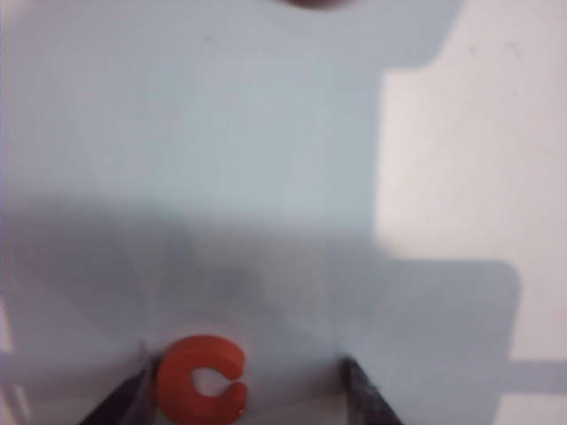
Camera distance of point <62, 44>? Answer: 0.079 m
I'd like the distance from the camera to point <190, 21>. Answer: 0.078 m
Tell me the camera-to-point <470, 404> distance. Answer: 0.103 m
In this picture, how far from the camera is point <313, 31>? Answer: 0.078 m
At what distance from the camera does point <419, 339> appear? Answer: 0.098 m
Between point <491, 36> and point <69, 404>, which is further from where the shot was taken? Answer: point <69, 404>
